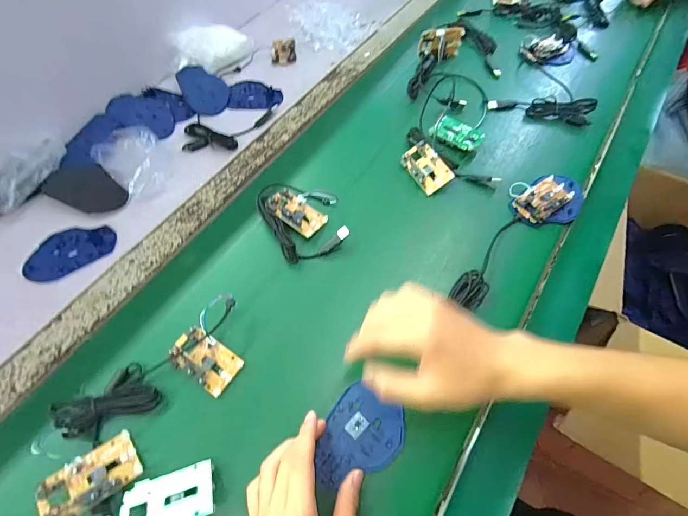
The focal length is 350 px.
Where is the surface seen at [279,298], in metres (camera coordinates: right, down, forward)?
(-0.080, 0.051, 0.430)

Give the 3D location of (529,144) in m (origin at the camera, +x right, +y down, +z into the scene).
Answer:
(0.293, -0.180, 0.550)

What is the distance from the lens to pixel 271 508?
0.29m

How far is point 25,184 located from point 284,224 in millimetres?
362

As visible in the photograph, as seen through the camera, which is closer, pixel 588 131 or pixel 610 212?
pixel 610 212

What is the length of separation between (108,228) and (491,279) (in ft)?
1.67

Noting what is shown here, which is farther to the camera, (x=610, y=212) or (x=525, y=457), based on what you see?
(x=610, y=212)

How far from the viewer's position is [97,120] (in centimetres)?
55.9

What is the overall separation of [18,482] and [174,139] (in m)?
0.46

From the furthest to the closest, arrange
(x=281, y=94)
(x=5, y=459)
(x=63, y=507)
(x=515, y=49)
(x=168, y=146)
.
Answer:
1. (x=515, y=49)
2. (x=281, y=94)
3. (x=168, y=146)
4. (x=5, y=459)
5. (x=63, y=507)

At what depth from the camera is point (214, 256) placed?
1.474 ft

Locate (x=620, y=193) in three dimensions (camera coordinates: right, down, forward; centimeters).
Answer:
(38.9, -9.1, 48.8)

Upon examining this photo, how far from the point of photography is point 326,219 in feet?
1.56

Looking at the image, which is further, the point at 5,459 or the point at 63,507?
the point at 5,459

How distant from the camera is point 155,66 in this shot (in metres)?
0.76

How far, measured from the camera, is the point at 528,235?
46.3cm

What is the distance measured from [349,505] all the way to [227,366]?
183 millimetres

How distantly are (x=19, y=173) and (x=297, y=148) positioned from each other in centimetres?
37.3

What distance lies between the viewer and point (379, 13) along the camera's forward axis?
741mm

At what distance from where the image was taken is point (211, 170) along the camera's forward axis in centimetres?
52.0

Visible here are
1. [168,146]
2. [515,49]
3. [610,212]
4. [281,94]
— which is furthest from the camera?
[515,49]

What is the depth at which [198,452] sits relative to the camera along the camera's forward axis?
353 millimetres

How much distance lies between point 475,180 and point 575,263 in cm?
16.9
